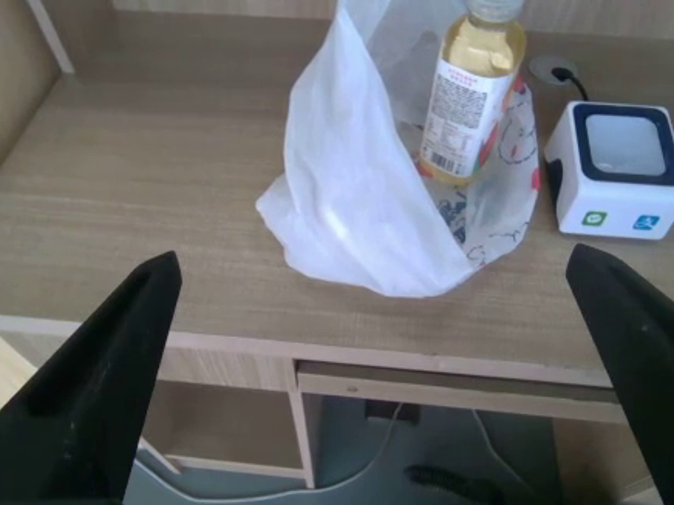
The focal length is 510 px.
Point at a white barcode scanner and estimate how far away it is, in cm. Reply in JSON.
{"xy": [611, 152], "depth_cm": 44.7}
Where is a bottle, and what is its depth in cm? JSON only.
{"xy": [484, 45], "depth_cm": 38.8}
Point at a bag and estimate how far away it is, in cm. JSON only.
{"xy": [381, 230], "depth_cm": 37.7}
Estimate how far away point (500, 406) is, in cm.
49.1
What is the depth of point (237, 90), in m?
0.583
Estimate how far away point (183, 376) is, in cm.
53.0
